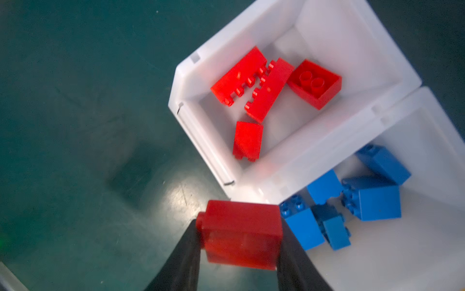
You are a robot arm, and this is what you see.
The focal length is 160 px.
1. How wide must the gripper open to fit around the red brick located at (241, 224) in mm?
41 mm
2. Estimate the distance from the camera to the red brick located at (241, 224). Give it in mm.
Maybe 78 mm.
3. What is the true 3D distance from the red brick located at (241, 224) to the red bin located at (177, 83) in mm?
Close to 123 mm.
